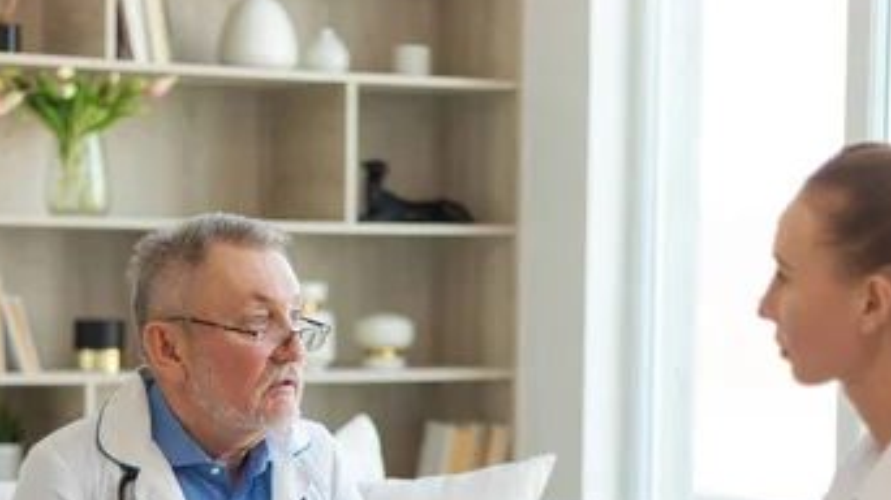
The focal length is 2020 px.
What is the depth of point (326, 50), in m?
4.668
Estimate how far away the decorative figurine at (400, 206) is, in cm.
484.0
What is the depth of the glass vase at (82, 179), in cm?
452.3
